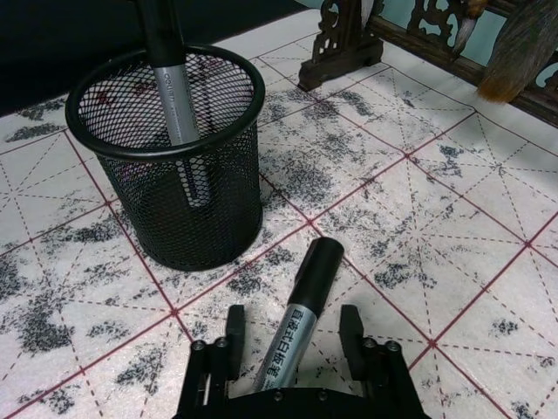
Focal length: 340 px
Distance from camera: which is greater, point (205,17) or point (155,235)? Point (205,17).
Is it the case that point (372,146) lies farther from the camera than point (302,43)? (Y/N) N.
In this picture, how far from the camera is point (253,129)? Roughly 16.9 centimeters.
